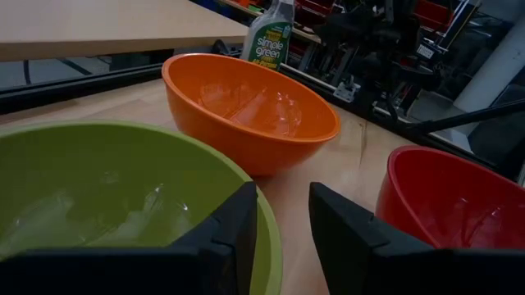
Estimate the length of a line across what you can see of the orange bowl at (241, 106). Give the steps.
True size ≈ 19.9 cm
Edges: (167, 61), (313, 153)
Size in pixels = √((313 - 167)² + (153 - 61)²) = 173 px
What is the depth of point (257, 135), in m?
0.243
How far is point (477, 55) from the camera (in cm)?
403.3
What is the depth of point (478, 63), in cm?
405.2
